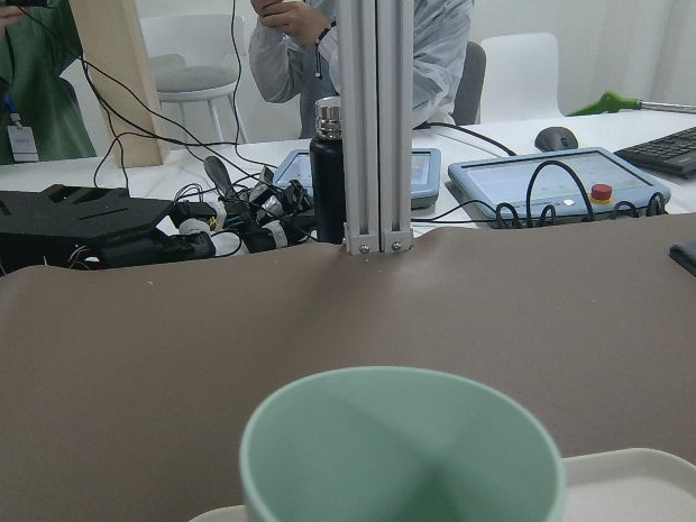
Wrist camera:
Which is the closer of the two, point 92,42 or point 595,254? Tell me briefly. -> Point 92,42 and point 595,254 differ in depth, and the closer of them is point 595,254.
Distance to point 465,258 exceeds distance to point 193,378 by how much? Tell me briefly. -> Relative to the camera, point 465,258 is deeper than point 193,378 by 12.7 cm.
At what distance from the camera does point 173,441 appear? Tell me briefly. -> Point 173,441 sits 34.3 cm from the camera.
